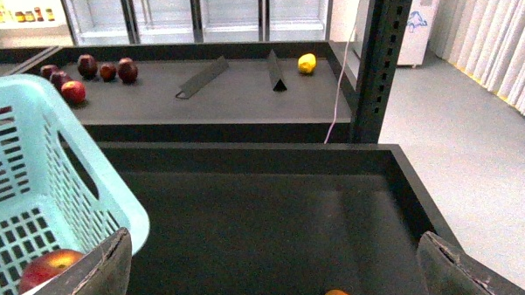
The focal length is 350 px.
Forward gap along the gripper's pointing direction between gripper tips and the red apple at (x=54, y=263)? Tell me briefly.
The red apple at (x=54, y=263): 19.8 centimetres.
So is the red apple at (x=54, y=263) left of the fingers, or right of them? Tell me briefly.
It's left for the red apple at (x=54, y=263).
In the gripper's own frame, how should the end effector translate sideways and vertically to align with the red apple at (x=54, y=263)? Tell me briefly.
It's 21.9 centimetres left and 21.4 centimetres down.
